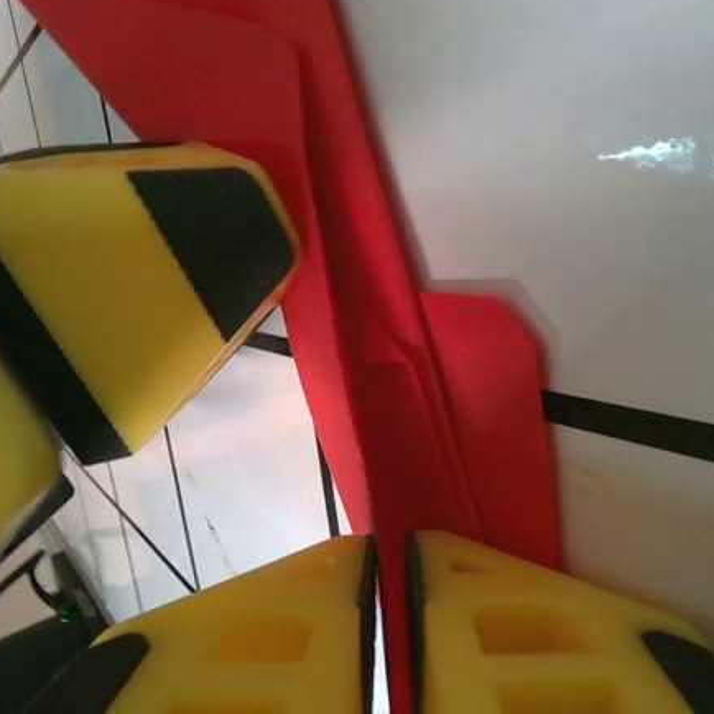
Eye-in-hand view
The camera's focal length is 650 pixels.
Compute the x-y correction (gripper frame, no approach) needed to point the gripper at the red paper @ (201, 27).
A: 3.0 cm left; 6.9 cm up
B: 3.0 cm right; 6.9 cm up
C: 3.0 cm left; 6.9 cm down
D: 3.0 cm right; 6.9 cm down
A
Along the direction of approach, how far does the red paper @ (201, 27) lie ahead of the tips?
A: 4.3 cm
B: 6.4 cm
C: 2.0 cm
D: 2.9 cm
A
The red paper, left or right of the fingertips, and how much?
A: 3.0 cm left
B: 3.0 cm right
A
